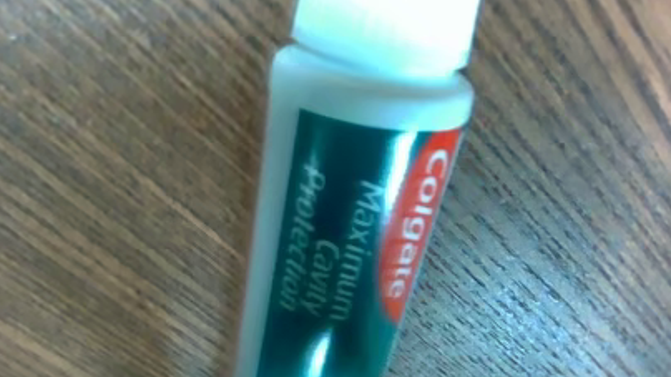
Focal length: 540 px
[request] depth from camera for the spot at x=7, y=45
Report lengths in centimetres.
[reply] 6.4
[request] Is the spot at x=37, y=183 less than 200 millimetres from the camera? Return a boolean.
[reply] True
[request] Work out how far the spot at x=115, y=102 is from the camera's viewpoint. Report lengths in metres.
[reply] 0.069
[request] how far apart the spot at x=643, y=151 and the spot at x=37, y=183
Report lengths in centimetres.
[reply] 8.5
